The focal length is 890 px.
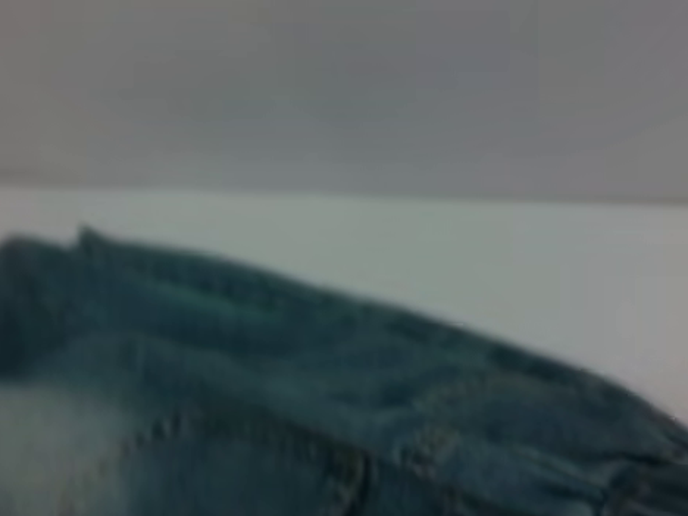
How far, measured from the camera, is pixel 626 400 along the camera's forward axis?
1.085 ft

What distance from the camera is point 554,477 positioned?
0.990ft

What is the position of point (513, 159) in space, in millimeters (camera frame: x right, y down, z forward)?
(84, -49, 440)

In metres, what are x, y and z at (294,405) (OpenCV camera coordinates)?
(-0.021, 0.063, 0.382)

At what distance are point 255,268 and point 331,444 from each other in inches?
6.87

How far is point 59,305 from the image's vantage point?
519 millimetres

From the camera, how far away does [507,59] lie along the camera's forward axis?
0.393 m

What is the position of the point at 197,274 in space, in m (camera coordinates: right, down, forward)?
(-0.083, 0.009, 0.506)

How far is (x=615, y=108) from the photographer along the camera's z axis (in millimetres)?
388

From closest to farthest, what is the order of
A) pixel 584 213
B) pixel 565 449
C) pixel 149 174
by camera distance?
pixel 565 449
pixel 584 213
pixel 149 174

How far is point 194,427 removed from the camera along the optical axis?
1.283 ft

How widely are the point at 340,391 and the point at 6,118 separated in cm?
39.8

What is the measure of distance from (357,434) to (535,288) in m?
0.114

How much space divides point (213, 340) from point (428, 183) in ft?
0.469

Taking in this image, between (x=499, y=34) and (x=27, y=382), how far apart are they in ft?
0.957

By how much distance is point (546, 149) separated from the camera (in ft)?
1.393

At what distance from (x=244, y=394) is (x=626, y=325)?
0.548 feet

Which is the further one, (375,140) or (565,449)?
(375,140)

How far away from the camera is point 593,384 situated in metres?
0.348

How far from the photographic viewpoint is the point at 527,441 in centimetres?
32.1

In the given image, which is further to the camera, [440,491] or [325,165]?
[325,165]

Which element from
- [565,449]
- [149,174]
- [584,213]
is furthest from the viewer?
[149,174]
